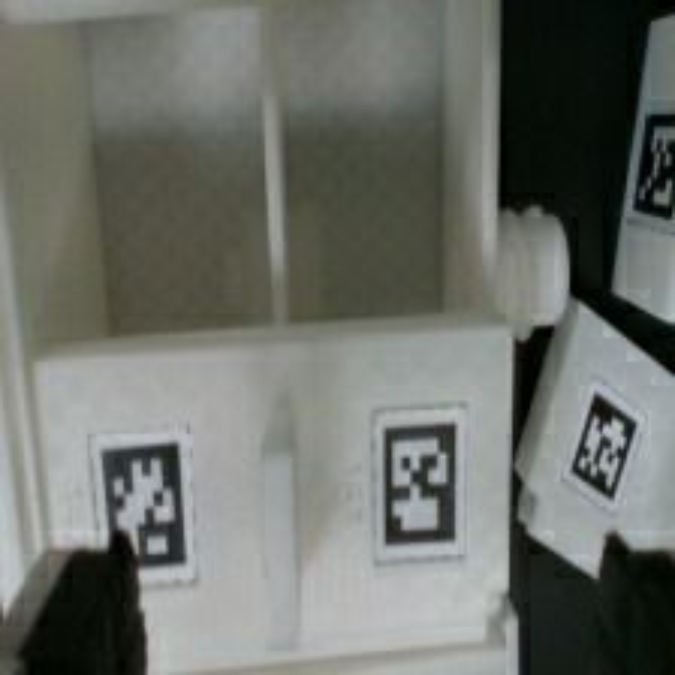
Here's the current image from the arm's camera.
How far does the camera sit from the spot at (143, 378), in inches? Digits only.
5

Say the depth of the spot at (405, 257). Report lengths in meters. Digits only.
0.18

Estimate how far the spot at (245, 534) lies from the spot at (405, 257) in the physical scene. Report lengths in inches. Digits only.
3

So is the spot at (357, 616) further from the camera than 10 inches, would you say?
No.

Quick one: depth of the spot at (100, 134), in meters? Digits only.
0.17

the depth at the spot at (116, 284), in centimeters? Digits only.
17

